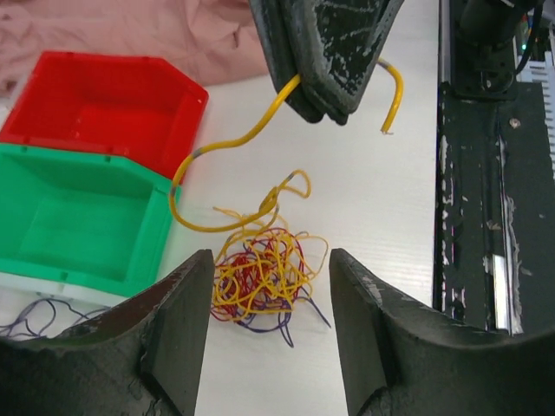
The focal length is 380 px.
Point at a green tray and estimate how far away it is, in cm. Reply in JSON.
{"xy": [63, 220], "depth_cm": 41.3}
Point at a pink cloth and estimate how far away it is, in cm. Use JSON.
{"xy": [197, 32], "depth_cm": 45.0}
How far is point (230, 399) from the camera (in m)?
0.336
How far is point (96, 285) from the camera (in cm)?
31.4
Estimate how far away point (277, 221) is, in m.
0.396
